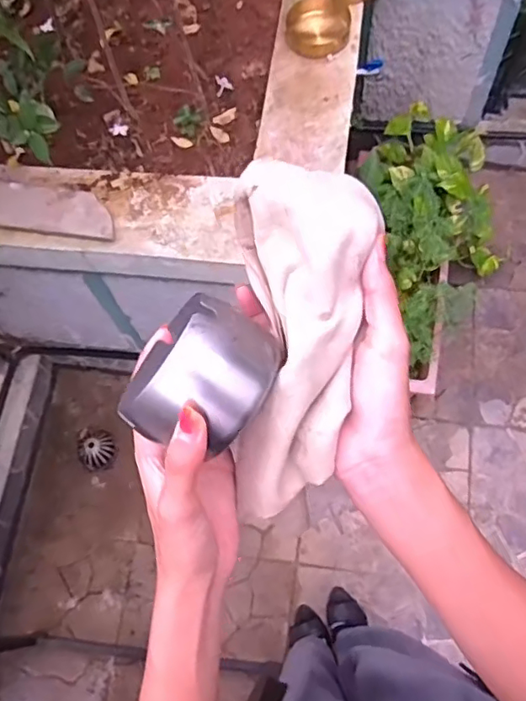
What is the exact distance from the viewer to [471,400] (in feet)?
4.682

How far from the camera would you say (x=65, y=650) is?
1.272 metres

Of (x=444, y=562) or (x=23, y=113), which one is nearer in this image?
(x=444, y=562)

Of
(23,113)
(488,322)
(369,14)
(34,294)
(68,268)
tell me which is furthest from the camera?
(488,322)

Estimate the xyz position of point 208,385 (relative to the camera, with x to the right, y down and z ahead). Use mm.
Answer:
(-27, 19, 279)

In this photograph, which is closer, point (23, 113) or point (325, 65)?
point (23, 113)

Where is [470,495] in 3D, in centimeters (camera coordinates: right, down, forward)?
(51.0, 36.0, 133.9)

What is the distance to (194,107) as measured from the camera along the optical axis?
3.520 feet

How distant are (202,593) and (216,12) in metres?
1.208

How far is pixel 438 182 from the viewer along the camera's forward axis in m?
1.308

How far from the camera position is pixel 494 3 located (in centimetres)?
130.3

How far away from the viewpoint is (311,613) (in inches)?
49.18

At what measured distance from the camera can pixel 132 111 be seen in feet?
3.582

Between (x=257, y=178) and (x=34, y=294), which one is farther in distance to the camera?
(x=34, y=294)

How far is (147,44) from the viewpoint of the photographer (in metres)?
1.146

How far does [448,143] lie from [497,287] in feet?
1.409

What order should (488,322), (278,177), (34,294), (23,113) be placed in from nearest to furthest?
(278,177)
(23,113)
(34,294)
(488,322)

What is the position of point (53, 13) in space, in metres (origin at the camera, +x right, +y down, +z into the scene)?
(-0.403, -0.639, 1.162)

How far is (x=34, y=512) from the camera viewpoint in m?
1.408

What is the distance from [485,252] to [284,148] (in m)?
0.712

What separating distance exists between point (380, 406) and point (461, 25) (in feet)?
4.481

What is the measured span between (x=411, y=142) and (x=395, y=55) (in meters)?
0.210

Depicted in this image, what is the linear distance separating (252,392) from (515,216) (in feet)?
5.257
